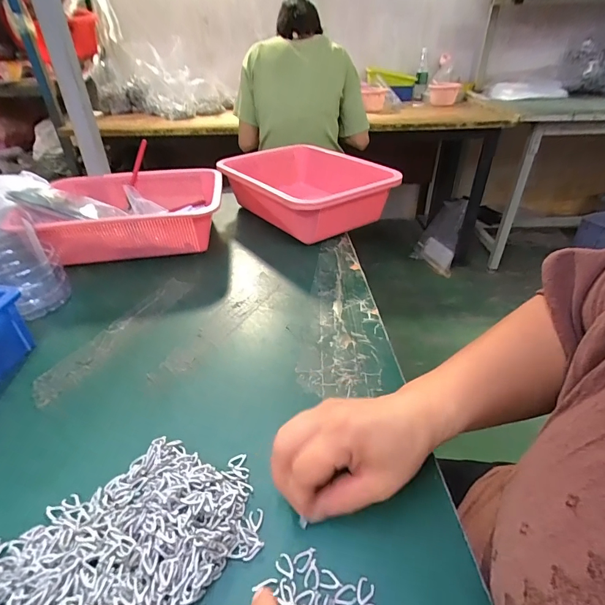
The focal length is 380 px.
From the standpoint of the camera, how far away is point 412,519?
10.41 inches

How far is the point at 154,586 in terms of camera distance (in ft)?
0.760

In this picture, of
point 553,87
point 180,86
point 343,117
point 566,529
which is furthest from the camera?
point 553,87

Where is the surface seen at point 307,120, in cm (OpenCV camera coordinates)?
(1.6, -56.0, 116.6)

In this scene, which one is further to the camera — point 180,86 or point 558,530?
point 180,86

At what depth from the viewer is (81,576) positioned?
234 millimetres

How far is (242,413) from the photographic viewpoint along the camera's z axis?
345 mm

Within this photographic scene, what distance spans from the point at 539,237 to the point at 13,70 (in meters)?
2.648

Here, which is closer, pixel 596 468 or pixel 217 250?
pixel 596 468

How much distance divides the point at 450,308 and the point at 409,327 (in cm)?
30.8

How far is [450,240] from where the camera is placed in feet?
6.576

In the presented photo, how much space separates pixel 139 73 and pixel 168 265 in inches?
54.05

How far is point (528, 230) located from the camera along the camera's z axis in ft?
7.506

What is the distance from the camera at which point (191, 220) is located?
53.9 cm

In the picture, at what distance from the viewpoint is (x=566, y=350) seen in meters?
0.294

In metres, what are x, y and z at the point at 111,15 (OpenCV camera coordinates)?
(-0.758, -1.142, 1.506)

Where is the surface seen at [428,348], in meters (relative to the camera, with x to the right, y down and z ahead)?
(0.485, 0.176, 1.460)

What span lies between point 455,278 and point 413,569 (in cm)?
185.0

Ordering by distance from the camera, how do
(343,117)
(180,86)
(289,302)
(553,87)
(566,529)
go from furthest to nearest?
(553,87) → (180,86) → (343,117) → (289,302) → (566,529)

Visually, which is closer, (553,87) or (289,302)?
(289,302)

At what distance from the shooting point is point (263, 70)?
3.456 feet

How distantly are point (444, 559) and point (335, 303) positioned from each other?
295mm

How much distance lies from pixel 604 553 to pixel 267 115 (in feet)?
4.153
